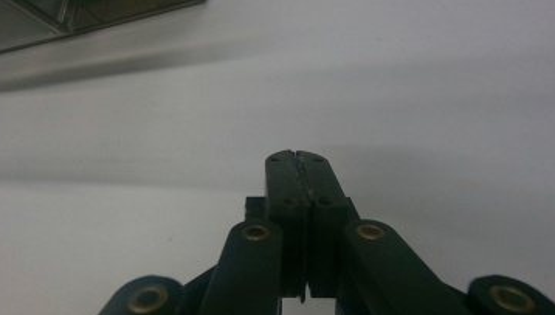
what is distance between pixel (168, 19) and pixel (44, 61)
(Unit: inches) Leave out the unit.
4.5
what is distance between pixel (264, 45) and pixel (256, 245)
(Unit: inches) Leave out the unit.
5.1
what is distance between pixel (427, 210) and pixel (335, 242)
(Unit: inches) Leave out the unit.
2.5
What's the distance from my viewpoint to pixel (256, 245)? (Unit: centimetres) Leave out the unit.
6.8
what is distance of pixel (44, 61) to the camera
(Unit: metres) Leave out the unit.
0.245
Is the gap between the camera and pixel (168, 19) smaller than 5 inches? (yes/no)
no
